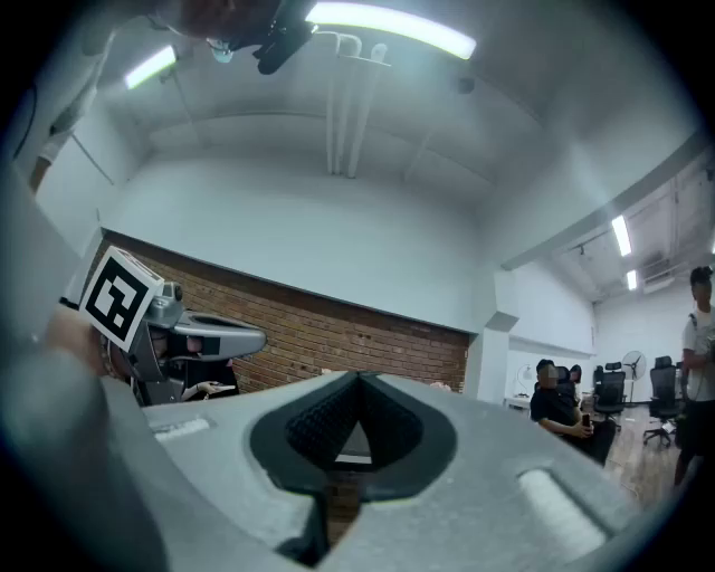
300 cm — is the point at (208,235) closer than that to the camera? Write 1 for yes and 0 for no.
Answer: 1
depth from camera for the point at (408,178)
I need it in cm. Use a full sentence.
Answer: In camera coordinates, the point at (408,178) has a depth of 184 cm.
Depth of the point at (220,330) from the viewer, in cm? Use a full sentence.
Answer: The camera is separated from the point at (220,330) by 13 cm.
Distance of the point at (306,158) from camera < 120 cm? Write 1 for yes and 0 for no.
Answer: 0
